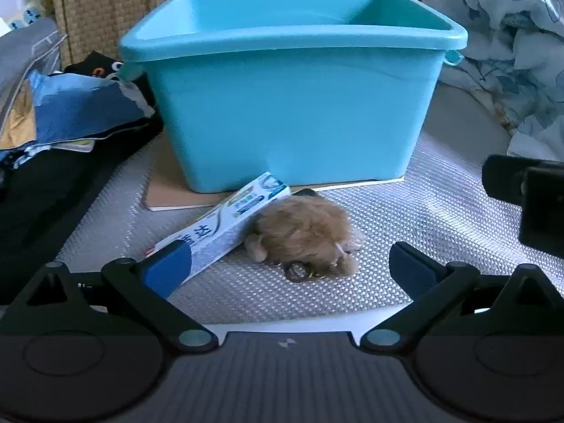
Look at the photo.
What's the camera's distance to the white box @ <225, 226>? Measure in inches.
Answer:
9 in.
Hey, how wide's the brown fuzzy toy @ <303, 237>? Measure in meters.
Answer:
0.08 m.
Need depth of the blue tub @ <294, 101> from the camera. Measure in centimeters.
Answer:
23 cm.
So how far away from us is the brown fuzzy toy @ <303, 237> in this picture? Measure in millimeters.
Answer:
209 mm.
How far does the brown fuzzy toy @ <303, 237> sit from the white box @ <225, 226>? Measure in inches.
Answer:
2 in.
